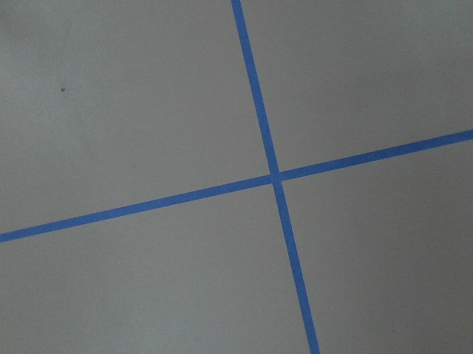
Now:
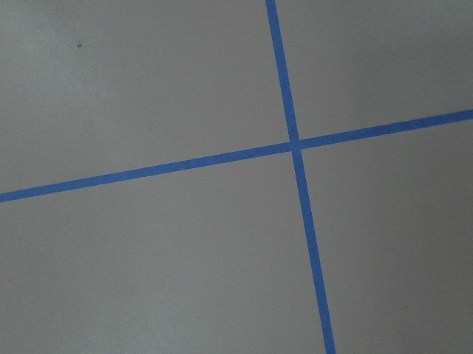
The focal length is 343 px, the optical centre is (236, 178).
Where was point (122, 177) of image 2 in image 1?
[109, 215]
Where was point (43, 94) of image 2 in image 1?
[30, 138]
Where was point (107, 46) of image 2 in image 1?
[89, 89]
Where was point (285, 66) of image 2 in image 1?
[262, 101]
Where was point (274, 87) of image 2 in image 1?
[252, 122]
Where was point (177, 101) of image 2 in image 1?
[159, 139]
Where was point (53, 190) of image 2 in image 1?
[42, 231]
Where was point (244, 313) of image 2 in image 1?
[234, 344]
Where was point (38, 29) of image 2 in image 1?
[22, 76]
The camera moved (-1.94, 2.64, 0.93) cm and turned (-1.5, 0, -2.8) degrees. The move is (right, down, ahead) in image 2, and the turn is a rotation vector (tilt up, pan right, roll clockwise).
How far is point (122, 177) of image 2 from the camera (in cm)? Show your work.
Same point in image 1: (109, 215)
Lens distortion: small
Corrected for the turn = (109, 215) rotated by (1.5, 0, 2.8) degrees = (108, 200)
Shift in y = 200 - 177 = 23 px
Pixels from centre = 200 - 178 = 22 px
Depth = (focal length * move down - pixels from centre * move ahead) / shift = (343 * 2.64 - 22 * 0.93) / 23 = (905.52 - 20.46) / 23 = 885.06 / 23 = 38.5 cm
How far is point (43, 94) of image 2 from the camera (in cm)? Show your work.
Same point in image 1: (30, 138)
Lens distortion: small
Corrected for the turn = (30, 138) rotated by (1.5, 0, 2.8) degrees = (32, 119)
Shift in y = 119 - 94 = 25 px
Pixels from centre = 119 - 178 = -59 px
Depth = (focal length * move down - pixels from centre * move ahead) / shift = (343 * 2.64 - (-59) * 0.93) / 25 = (905.52 - (-54.87)) / 25 = 960.39 / 25 = 38.4 cm
